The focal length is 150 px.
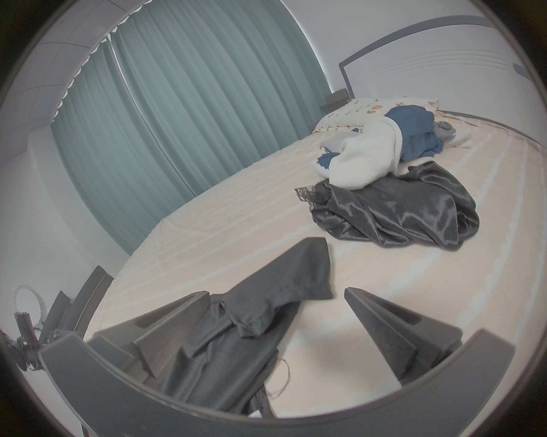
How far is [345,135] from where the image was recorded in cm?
31.4

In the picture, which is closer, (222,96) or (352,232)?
(352,232)

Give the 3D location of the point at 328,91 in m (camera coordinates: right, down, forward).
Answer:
(0.550, -1.257, 1.122)

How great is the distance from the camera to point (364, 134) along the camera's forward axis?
214 millimetres

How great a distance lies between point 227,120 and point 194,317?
4.832ft

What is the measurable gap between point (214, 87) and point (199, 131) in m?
0.42

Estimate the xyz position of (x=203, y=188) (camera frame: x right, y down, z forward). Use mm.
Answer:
(-720, -310, 1432)

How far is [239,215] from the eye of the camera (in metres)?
0.42

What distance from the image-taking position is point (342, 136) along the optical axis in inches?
12.71

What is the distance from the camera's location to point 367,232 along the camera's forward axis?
165mm

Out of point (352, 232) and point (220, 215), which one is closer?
point (352, 232)

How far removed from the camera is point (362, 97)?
2.547 ft

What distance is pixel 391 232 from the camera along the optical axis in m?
0.15

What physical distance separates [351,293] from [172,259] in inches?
19.58

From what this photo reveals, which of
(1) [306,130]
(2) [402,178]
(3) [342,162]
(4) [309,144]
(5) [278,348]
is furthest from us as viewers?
(1) [306,130]

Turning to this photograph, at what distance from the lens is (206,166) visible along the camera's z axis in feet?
4.35

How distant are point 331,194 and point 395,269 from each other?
0.13 metres

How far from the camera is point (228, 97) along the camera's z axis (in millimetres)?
1042

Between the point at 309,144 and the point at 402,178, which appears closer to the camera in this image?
the point at 402,178

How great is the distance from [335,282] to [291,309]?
0.06 m

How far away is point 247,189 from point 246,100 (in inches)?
41.65

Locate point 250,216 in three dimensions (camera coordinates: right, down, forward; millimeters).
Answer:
(-59, -4, 381)

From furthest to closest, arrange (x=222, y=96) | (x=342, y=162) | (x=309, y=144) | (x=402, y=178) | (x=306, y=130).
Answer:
(x=306, y=130) → (x=222, y=96) → (x=309, y=144) → (x=342, y=162) → (x=402, y=178)
